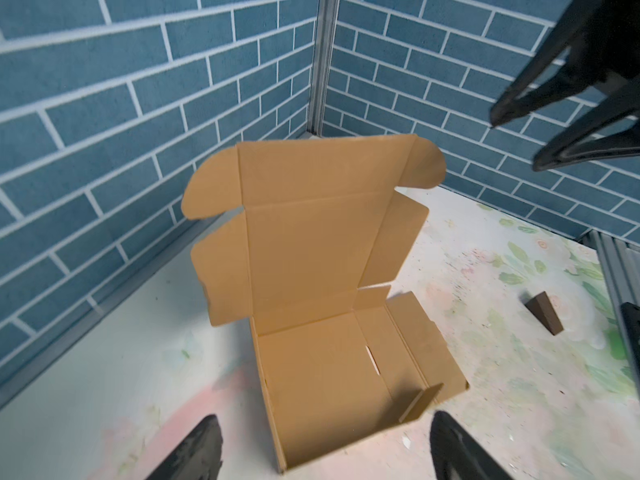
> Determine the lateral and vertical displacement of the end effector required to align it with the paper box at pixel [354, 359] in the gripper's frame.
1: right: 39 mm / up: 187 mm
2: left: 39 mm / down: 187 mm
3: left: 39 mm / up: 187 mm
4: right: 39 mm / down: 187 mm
4
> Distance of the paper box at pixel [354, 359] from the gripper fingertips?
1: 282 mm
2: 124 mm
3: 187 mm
1
